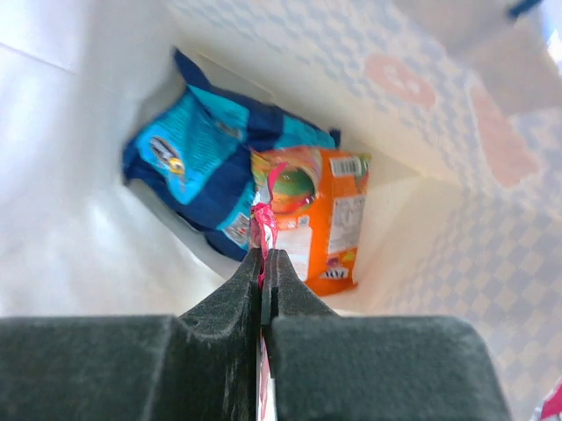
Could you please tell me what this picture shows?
It shows a gripper's dark fingers reaching into a pale bag or container that holds blue and orange packets.
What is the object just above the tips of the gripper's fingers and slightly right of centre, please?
An orange packet with printed labels
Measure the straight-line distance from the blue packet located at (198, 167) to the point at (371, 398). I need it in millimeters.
around 296 mm
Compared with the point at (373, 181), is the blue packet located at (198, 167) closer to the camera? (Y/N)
Y
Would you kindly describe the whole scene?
The view looks down into a white bag or container with patterned sides, where blue packets lie beside an orange one with printed labels. Two dark gripper fingers come in from the bottom edge, with a thin pink-red strip showing between and above their tips. Part of the right side has a pale bluish pattern with faded orange-pink shapes.
